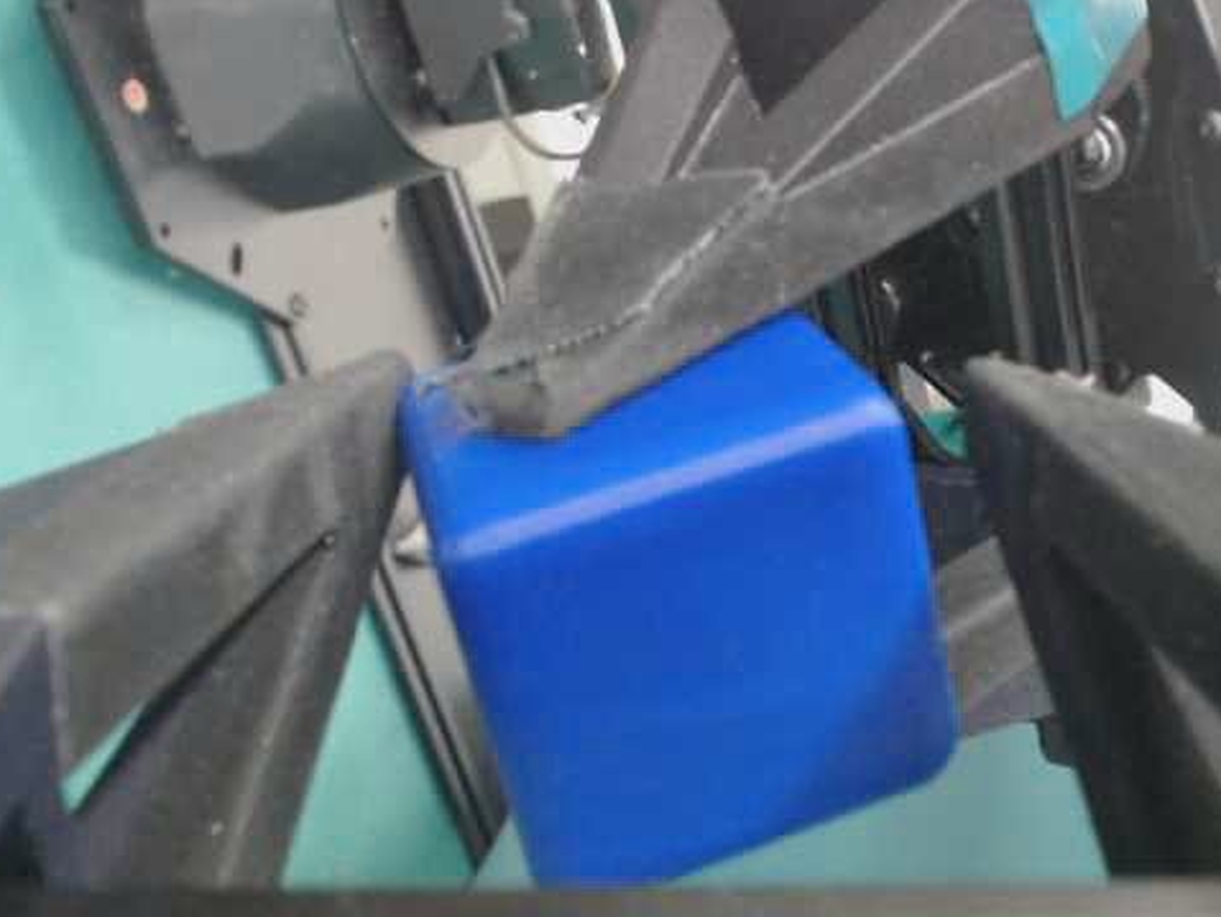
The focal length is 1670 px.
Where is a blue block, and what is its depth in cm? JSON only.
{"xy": [688, 583], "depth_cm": 13.4}
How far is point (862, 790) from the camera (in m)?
0.145
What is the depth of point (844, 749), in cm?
14.3
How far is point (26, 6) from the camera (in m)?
0.500
